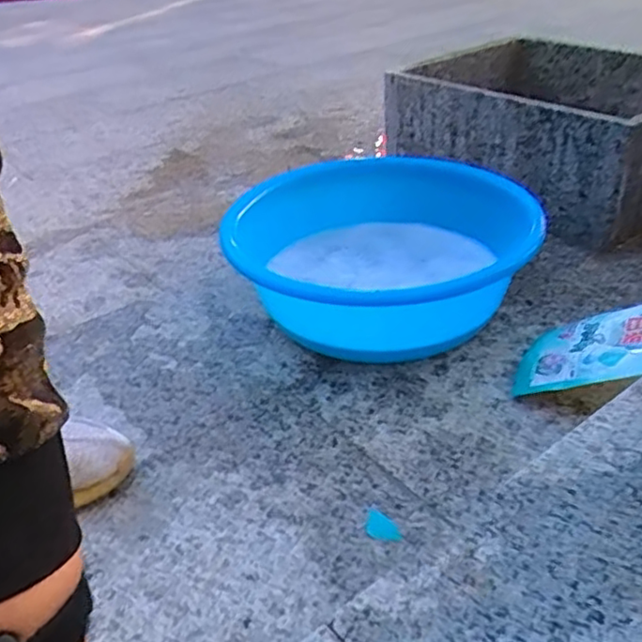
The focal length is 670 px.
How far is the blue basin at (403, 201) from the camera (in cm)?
85.9
